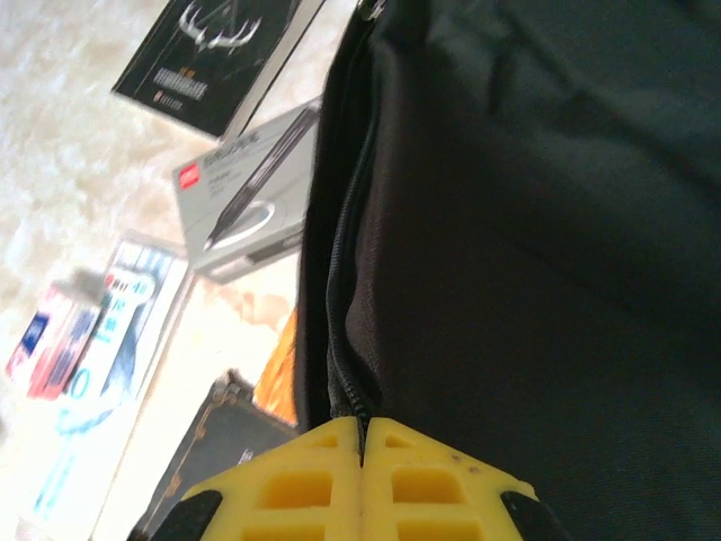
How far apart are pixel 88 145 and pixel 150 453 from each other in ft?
0.934

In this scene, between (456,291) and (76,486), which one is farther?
(76,486)

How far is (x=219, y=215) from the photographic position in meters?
0.299

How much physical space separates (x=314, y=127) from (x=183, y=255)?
14.3cm

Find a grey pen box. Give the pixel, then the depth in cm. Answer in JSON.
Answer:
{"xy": [248, 186], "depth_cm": 29.9}

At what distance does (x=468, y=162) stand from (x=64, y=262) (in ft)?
1.164

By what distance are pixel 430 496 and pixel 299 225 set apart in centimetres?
23.2

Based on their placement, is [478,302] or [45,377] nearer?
[478,302]

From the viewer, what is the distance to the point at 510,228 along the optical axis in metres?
0.198

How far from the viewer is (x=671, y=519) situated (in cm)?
16.8

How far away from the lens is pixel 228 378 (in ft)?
0.983

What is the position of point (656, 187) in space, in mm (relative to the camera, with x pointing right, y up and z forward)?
(128, 38, 190)

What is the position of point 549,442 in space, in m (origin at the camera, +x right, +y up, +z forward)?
(0.074, -0.066, 0.173)

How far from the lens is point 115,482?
0.309 m

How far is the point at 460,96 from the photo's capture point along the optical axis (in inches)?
7.89

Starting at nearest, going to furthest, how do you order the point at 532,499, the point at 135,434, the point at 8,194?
the point at 532,499 < the point at 135,434 < the point at 8,194

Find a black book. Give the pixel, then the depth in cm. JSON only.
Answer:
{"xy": [208, 51], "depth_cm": 36.9}

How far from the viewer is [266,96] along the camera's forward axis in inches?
14.09

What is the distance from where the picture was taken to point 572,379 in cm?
18.1
